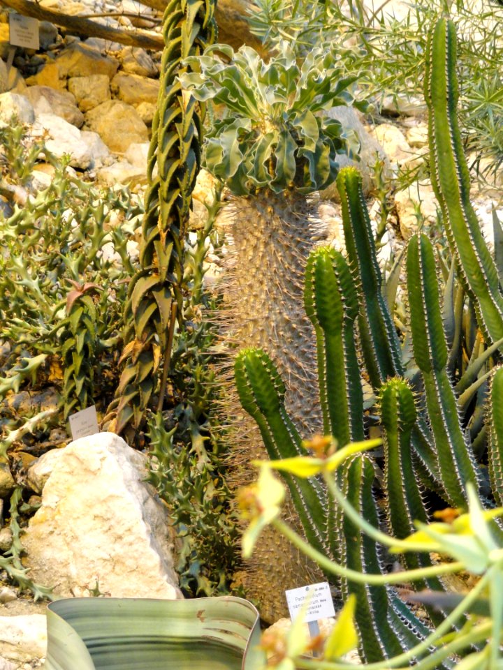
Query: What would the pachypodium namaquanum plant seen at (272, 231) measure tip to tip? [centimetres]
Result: 93.8 centimetres or so.
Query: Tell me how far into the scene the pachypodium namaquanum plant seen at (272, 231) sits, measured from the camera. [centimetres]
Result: 197.5 centimetres or so.
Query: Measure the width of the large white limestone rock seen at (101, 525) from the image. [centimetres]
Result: About 24.6 centimetres.
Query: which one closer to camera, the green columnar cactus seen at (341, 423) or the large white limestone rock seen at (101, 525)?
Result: The green columnar cactus is closer.
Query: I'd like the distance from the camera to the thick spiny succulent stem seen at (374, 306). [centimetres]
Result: I'd estimate 202.2 centimetres.
